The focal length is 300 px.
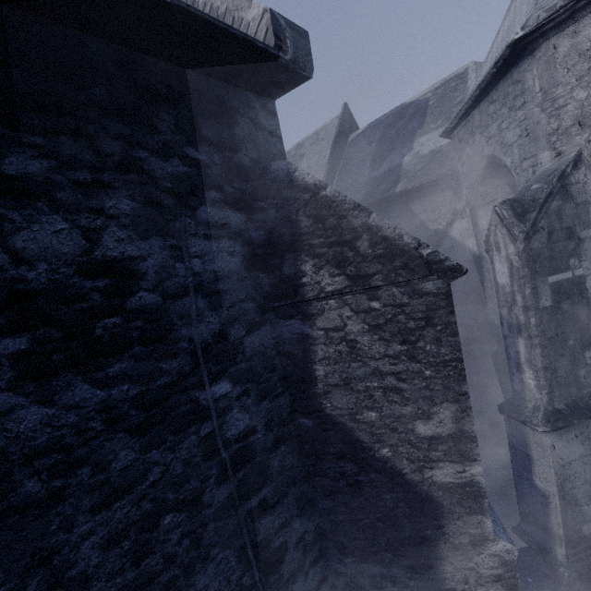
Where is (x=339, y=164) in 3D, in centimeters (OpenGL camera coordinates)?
(221, 657, -1487)

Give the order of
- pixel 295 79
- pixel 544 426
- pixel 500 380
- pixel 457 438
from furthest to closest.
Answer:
pixel 500 380
pixel 544 426
pixel 295 79
pixel 457 438

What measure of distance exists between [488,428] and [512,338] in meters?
4.22

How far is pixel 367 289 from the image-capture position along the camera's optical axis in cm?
261

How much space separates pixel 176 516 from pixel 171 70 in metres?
3.36

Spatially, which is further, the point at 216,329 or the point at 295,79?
the point at 295,79

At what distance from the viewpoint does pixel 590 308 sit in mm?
4156

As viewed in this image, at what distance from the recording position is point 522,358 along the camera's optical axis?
4.26 metres

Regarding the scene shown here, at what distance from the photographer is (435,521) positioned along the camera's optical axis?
2.72 metres

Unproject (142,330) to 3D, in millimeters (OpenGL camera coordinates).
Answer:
(-1050, -238, -2029)

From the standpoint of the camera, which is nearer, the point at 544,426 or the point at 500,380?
the point at 544,426

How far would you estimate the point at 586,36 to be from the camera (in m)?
3.84

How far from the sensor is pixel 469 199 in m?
6.62

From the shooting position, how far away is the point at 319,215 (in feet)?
8.48

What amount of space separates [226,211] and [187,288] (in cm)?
79

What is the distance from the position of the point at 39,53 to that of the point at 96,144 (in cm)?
55

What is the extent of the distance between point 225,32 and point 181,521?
348cm

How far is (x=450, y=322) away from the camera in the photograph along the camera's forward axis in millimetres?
2471

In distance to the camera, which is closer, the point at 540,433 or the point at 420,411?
the point at 420,411

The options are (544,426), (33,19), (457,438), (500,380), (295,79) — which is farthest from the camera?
(500,380)

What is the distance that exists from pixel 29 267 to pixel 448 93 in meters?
14.7

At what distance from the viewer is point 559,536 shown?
4.12 meters

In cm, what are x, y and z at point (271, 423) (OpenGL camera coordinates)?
(-21, -116, -269)
